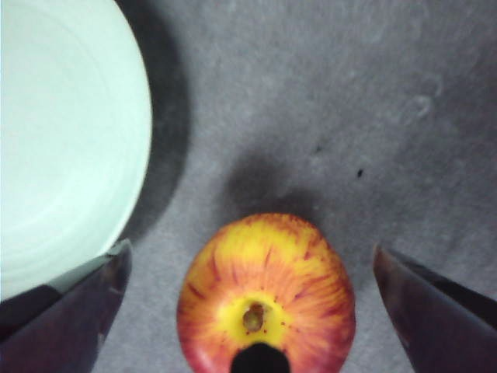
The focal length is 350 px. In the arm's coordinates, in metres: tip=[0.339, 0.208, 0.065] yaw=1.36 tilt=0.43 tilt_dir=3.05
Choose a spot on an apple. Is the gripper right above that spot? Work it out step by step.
Apple: at (268, 283)
Where the gripper would land: (254, 253)
Gap right in the image ≈ 0.006 m
Gap up in the image ≈ -0.009 m
Image right, in the arm's axes = (cos(yaw), sin(yaw)) = (cos(1.36), sin(1.36)) = (0.209, 0.978)
Image up, in the arm's axes = (-sin(yaw), cos(yaw)) = (-0.978, 0.209)
Move = gap right × image right + gap up × image up = 0.006 × (0.209, 0.978) + (-0.009) × (-0.978, 0.209) = (0.010, 0.004) m
Goal = tip + move = (0.339, 0.208) + (0.010, 0.004) = (0.349, 0.212) m
Distance to move = √(0.010² + 0.004²) = 0.011 m
Lined up (within 0.02 m)? 0.011 < 0.02, so yes
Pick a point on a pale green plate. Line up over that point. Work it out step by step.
Pale green plate: at (76, 122)
Where the gripper would land: (254, 253)
Gap right in the image ≈ -0.098 m
Gap up in the image ≈ 0.060 m
Image right, in the arm's axes = (cos(yaw), sin(yaw)) = (cos(1.36), sin(1.36)) = (0.209, 0.978)
Image up, in the arm's axes = (-sin(yaw), cos(yaw)) = (-0.978, 0.209)
Move = gap right × image right + gap up × image up = -0.098 × (0.209, 0.978) + 0.060 × (-0.978, 0.209) = (-0.079, -0.083) m
Goal = tip + move = (0.339, 0.208) + (-0.079, -0.083) = (0.260, 0.125) m
Distance to move = √((-0.079)² + (-0.083)²) = 0.115 m
Lined up to begin with (within 0.02 m)? 0.115 ≥ 0.02, so no
